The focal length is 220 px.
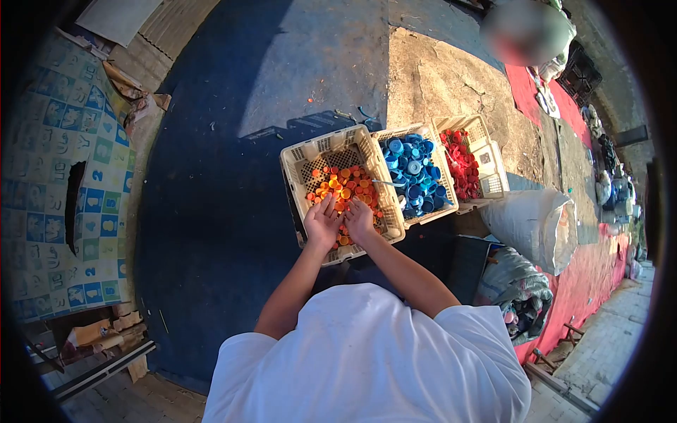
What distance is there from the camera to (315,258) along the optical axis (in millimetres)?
515

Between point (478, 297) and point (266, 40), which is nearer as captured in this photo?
point (478, 297)

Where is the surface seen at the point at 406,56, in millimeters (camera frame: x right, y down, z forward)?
(704, -1463, 1538)

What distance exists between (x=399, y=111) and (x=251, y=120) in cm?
114.1

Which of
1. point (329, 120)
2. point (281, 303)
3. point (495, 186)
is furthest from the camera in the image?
point (329, 120)

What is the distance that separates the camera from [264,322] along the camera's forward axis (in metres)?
0.394

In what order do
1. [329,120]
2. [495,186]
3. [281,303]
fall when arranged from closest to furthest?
[281,303] < [495,186] < [329,120]

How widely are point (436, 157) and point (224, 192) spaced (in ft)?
4.610

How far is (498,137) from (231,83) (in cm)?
250.8

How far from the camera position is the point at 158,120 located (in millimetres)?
1360

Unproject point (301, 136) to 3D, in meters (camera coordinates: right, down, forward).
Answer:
(-0.213, -0.546, 1.475)

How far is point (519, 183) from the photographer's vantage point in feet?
4.970

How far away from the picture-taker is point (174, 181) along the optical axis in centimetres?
147.1

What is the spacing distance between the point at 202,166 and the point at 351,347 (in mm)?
1696

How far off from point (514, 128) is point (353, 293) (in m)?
2.503

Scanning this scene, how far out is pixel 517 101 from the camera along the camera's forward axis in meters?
1.595

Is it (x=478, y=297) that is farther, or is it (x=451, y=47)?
(x=451, y=47)

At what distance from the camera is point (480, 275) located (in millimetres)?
1071

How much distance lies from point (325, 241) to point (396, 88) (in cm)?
154.7

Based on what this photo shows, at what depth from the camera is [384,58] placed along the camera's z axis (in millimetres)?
1536

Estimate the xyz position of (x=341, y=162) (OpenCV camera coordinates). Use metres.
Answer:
(0.047, -0.229, 0.960)

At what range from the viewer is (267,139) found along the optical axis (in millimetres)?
1472

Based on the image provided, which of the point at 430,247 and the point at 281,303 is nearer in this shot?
the point at 281,303
